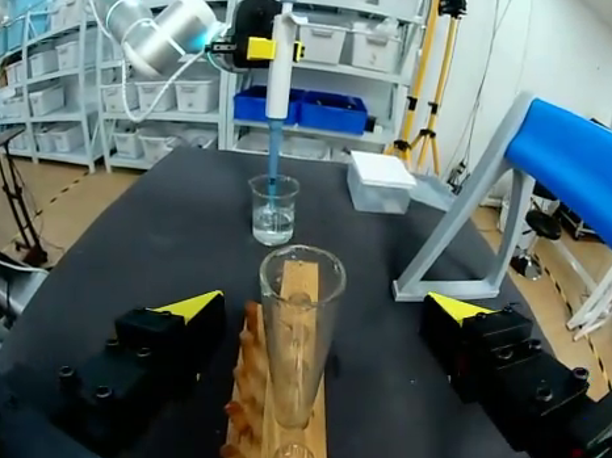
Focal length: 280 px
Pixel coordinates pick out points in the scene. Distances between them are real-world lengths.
distance between the point at (226,393) and the point at (353,236): 11.5 inches
distance from camera to the point at (218,187): 19.9 inches
the point at (322,55) compared to the point at (529,101), nearer: the point at (529,101)
the point at (489,84) depth value: 72.0 inches
the point at (226,393) depth from viewpoint: 8.4 inches
measured depth of the point at (353,236): 16.7 inches
camera range to the point at (449,36): 52.5 inches
